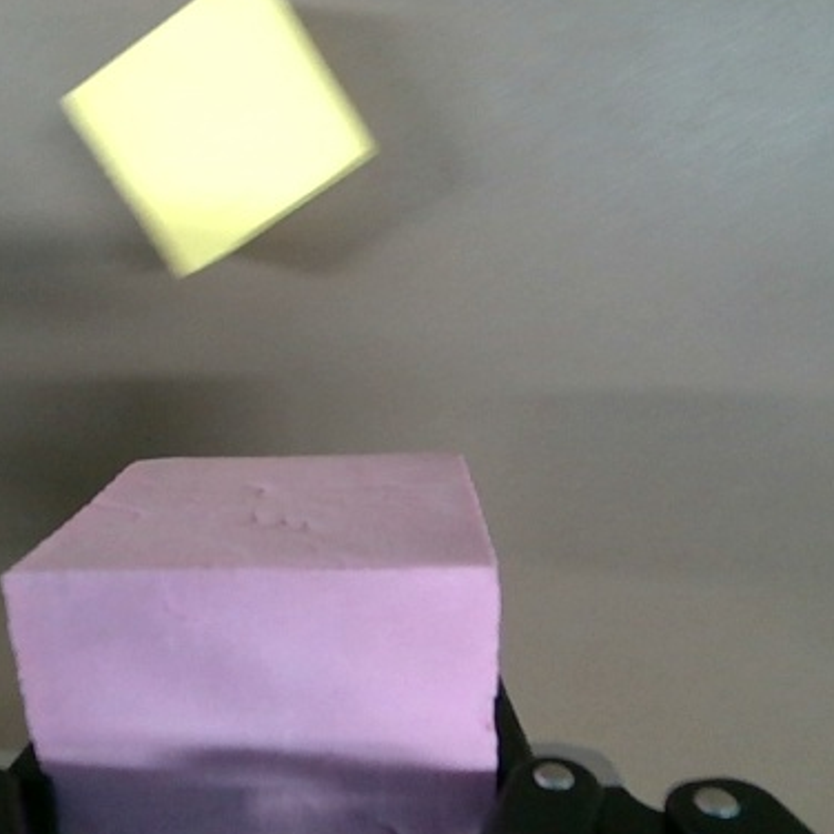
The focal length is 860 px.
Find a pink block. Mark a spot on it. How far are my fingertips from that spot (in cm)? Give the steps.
Where the fingertips would meet: at (294, 686), depth ≈ 16.4 cm
Pink block: at (253, 642), depth ≈ 10.6 cm
Forward = object depth − fingertip depth = 10.6 − 16.4 = -5.8 cm
Right of the fingertips ≈ -0.1 cm
Down from the fingertips ≈ -2.7 cm
Distance = √(forward² + right² + down²) = √((-5.8)² + (-0.1)² + (-2.7)²) = 6.4 cm
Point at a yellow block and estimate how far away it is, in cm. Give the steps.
Location: (220, 125)
Edges: (120, 187), (319, 53)
Span in the image = √((319 − 120)² + (187 − 53)²) = 240 px
Real span ≈ 6.5 cm
Distance from the camera = focal length × real span ÷ span in the image = 860 × 6.5 ÷ 240 = 23.3 cm
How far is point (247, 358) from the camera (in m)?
0.307
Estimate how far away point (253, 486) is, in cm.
14.0
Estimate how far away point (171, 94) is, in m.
0.231
